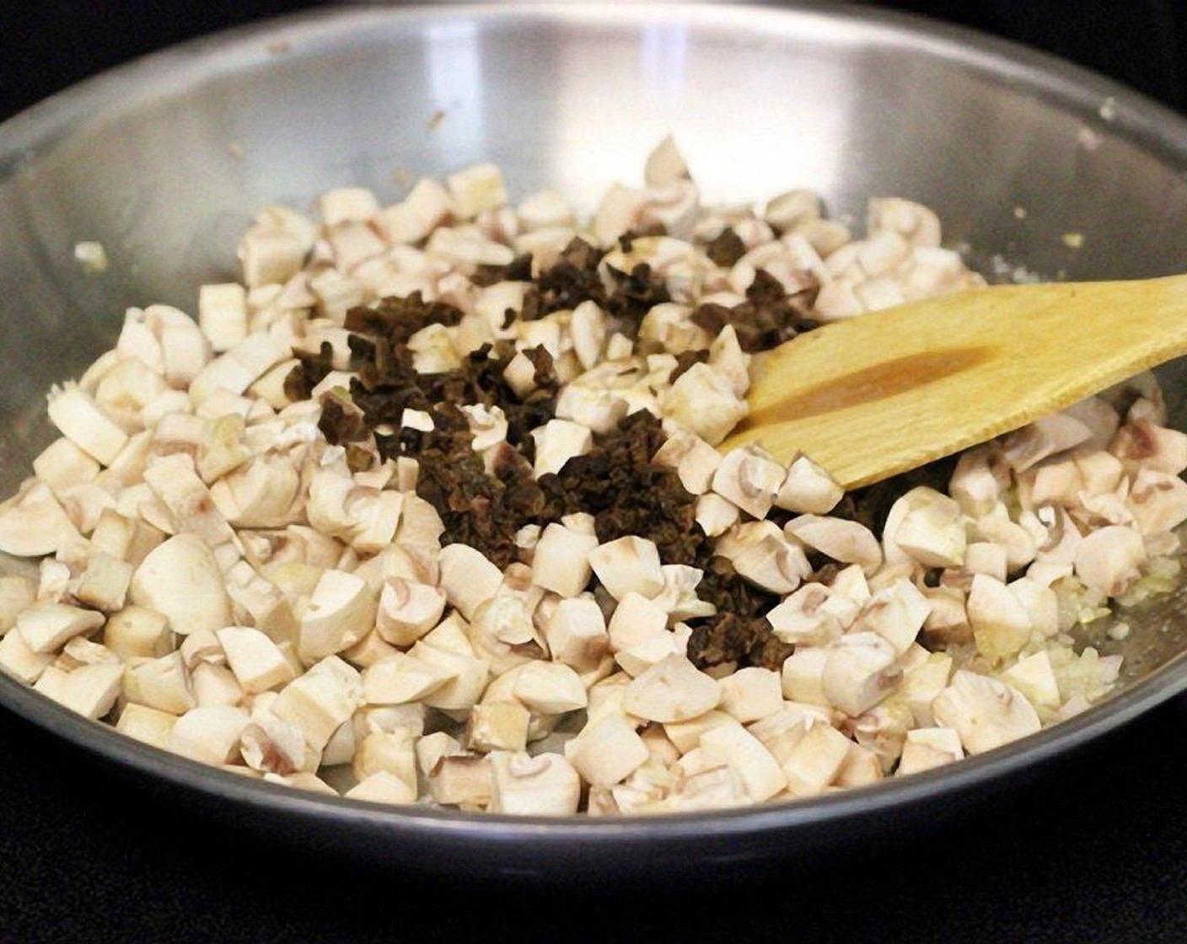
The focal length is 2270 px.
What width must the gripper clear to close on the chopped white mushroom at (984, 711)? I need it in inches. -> about 0.5 inches
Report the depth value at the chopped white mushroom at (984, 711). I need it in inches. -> about 15.8 inches
